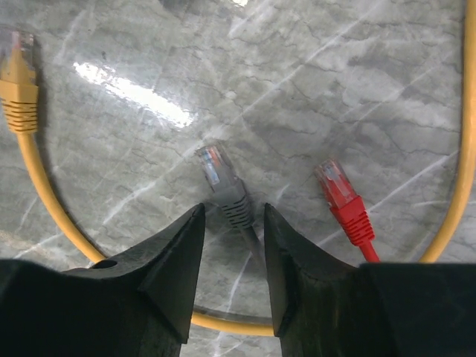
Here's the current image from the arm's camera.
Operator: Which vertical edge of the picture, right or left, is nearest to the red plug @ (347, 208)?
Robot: right
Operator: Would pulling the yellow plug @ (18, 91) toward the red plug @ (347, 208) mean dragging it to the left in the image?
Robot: no
